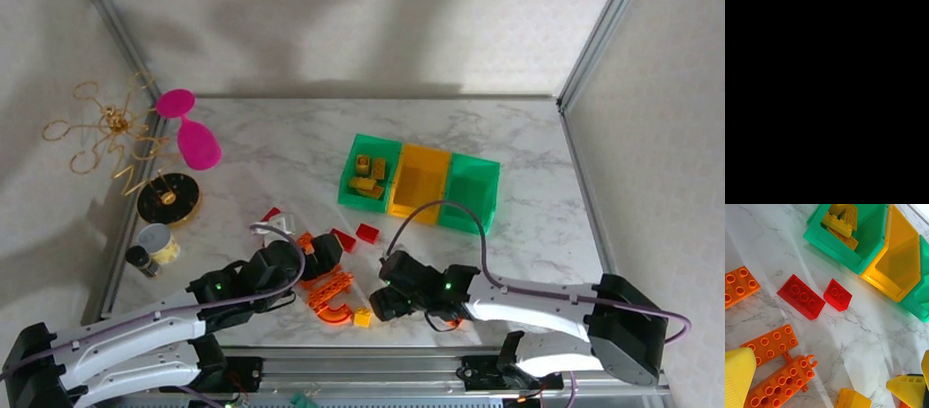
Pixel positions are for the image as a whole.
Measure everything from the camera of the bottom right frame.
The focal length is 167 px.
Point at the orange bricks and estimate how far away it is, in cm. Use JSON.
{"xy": [769, 344], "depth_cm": 20.0}
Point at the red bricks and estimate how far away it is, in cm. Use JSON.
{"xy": [801, 296], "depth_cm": 23.4}
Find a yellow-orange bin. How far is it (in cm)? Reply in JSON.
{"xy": [901, 259], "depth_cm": 40.7}
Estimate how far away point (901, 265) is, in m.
0.397
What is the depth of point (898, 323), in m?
0.398
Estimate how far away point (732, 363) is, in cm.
7.4
